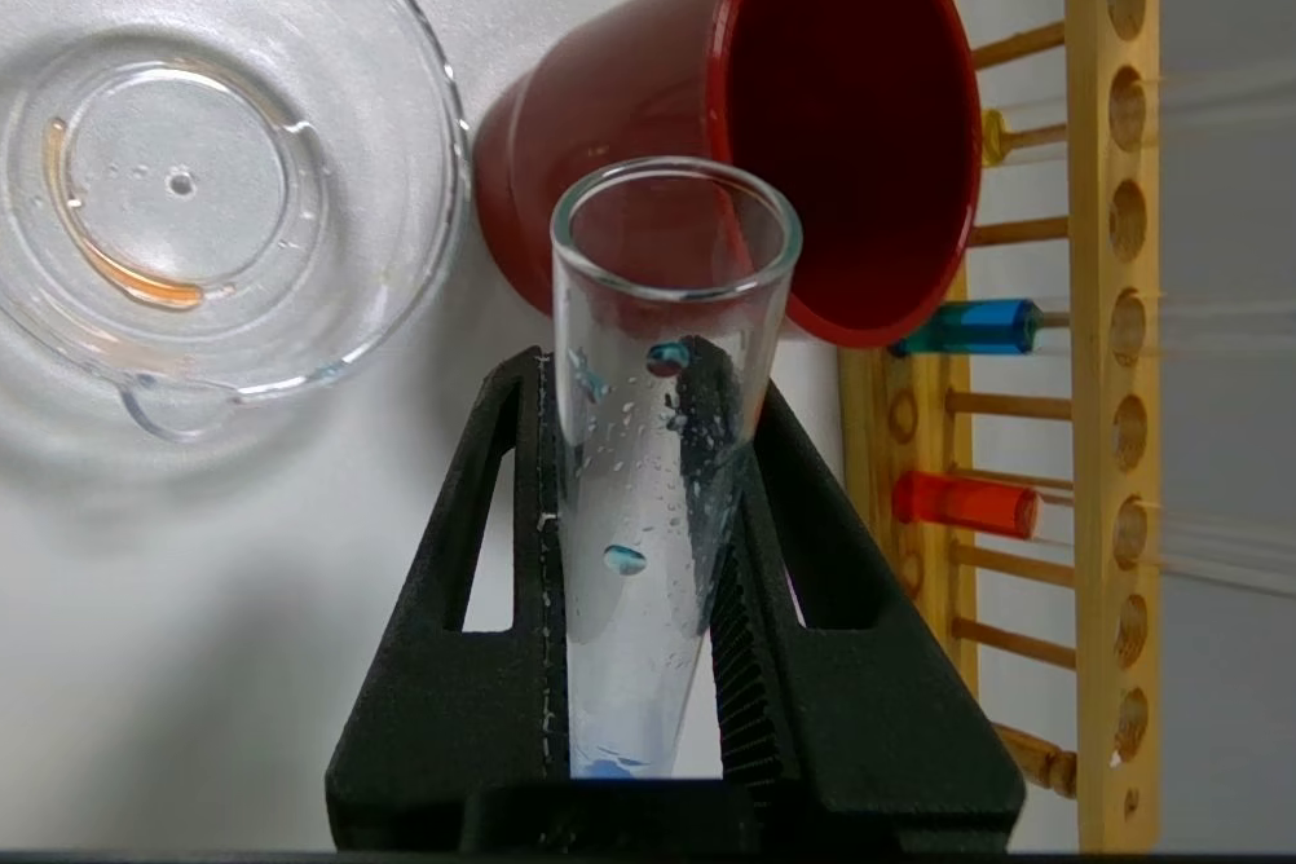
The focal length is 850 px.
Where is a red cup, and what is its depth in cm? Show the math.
Location: (780, 66)
Edge pixels: (477, 140), (981, 140)
Size in the image = 981 - 477 = 504 px
Real size ≈ 11.1 cm
Depth = focal length · real size / size in the image = 850 · 11.1 / 504 = 18.7 cm
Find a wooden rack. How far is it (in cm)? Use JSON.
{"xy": [912, 402], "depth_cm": 30.0}
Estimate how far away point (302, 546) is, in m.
0.189
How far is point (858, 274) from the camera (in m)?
0.182
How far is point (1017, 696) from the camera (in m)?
0.389
